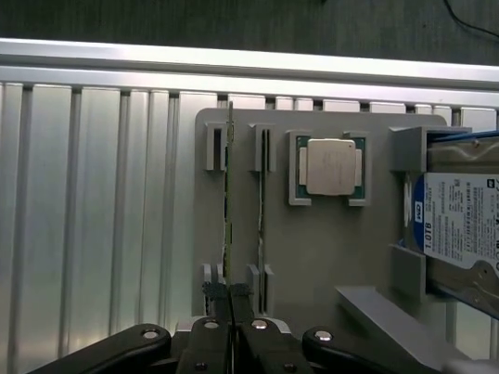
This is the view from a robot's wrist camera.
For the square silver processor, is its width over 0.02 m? Yes.
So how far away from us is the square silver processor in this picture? 0.282 m.
